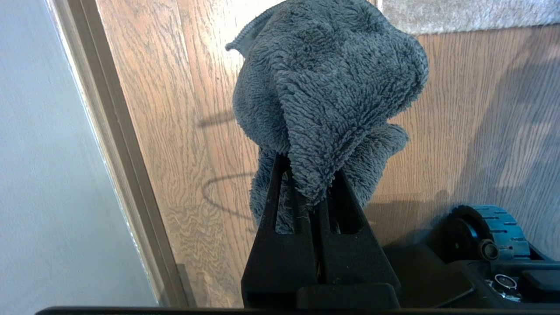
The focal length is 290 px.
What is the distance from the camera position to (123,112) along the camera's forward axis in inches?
18.25

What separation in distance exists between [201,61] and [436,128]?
0.400m

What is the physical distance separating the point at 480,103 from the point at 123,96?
581 mm

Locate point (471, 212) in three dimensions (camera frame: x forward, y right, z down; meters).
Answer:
(0.481, 0.326, 0.084)

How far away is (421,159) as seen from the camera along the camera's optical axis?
19.88 inches

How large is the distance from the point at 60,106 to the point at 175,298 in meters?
0.448

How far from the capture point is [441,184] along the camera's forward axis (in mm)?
526

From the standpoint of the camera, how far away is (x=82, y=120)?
388mm

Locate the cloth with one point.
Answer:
(328, 88)

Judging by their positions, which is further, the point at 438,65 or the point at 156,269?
the point at 156,269

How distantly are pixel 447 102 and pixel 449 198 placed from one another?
7.39 inches

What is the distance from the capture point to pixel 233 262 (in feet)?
2.015

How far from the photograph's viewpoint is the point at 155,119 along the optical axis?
1.579 feet

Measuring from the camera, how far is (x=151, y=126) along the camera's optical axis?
48.8cm

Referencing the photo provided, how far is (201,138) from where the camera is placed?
0.496m

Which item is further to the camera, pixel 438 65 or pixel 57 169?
pixel 438 65

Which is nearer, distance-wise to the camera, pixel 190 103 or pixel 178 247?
pixel 190 103

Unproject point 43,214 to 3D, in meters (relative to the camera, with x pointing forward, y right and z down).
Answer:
(0.317, -0.262, 0.057)
